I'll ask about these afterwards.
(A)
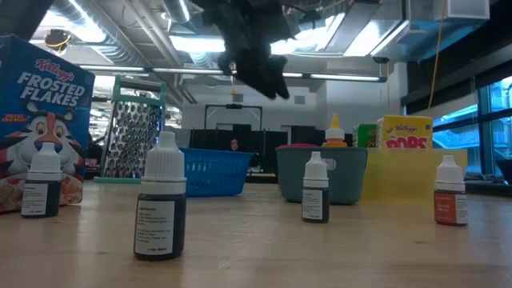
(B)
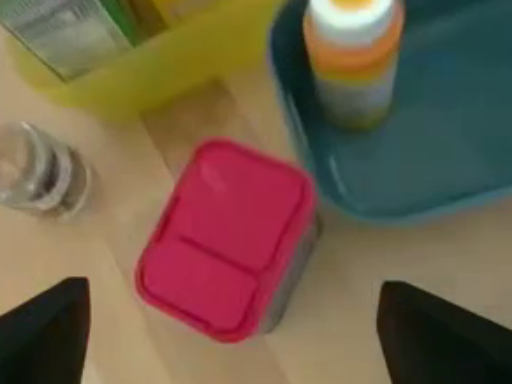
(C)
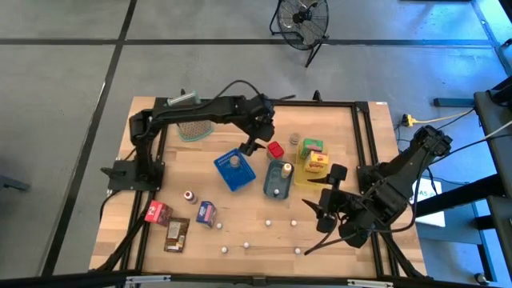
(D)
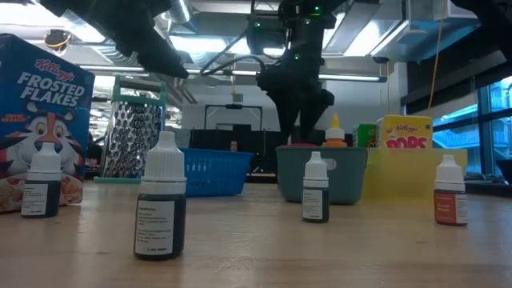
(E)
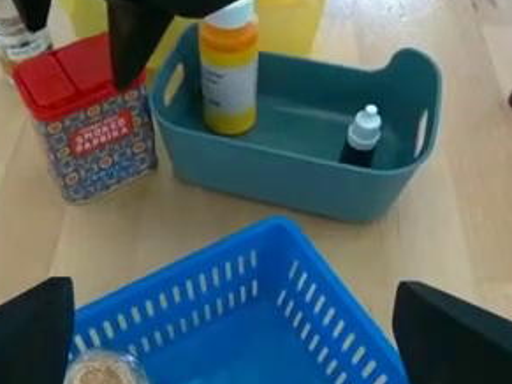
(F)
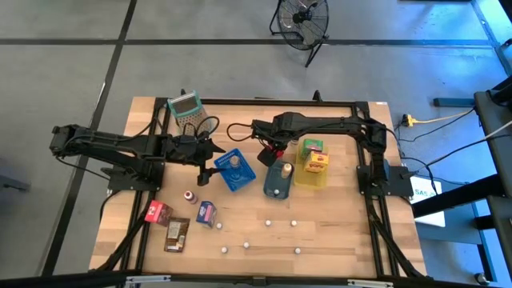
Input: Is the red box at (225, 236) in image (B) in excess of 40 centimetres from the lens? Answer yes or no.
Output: no
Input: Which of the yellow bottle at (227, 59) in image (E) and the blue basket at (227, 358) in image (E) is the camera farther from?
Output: The more distant is the yellow bottle.
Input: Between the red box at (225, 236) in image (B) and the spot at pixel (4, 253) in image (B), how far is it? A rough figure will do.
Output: I'd say 16 centimetres.
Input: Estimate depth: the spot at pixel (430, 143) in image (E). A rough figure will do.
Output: About 30 centimetres from the camera.
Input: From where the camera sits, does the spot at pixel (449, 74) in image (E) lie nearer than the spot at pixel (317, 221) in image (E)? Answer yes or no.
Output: no
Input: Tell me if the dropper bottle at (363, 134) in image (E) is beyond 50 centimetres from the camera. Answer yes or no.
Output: no
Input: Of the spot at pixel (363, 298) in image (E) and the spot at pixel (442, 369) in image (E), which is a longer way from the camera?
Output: The spot at pixel (363, 298) in image (E) sits farther back.
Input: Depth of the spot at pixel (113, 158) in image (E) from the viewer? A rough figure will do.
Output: 33 centimetres.
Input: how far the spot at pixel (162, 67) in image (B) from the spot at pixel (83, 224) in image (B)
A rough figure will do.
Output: Estimated: 9 centimetres.
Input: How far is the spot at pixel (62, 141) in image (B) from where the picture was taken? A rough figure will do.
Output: The depth is 27 centimetres.
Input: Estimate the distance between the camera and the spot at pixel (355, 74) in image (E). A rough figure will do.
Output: The depth is 37 centimetres.
